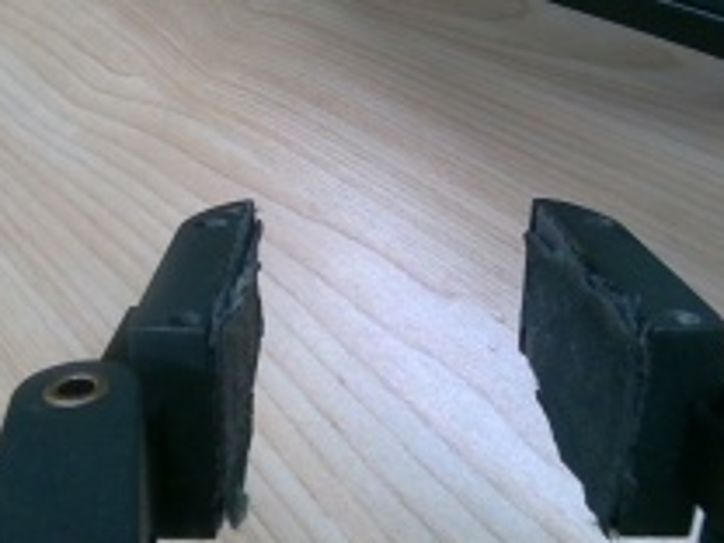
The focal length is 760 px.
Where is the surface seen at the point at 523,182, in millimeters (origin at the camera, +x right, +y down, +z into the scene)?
(43, -24, 203)

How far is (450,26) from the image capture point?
0.243 meters

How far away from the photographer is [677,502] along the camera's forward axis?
0.259 ft

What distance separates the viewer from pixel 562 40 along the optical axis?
0.227m

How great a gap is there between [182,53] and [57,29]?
71 millimetres

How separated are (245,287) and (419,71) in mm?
166

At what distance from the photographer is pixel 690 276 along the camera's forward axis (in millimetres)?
178

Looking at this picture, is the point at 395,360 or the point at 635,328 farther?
the point at 395,360

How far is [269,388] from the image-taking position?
19.1cm

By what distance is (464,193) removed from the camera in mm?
207

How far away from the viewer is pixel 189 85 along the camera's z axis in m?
0.261

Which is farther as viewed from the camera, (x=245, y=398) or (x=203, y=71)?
(x=203, y=71)

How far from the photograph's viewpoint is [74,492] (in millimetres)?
58

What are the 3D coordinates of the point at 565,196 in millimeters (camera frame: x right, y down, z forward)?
(53, -20, 198)

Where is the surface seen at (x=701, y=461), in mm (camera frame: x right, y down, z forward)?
(33, 18, 75)

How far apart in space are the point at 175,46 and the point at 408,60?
94 millimetres

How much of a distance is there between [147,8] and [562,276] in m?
0.254

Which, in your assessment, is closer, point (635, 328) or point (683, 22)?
point (635, 328)

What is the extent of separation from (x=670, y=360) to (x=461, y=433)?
104 mm

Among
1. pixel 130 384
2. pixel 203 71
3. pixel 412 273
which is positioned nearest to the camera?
pixel 130 384

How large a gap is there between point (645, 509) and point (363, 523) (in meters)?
0.098

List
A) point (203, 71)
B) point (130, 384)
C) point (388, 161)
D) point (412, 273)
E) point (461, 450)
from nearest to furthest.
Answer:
point (130, 384) < point (461, 450) < point (412, 273) < point (388, 161) < point (203, 71)

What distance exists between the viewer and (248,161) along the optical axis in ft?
0.768
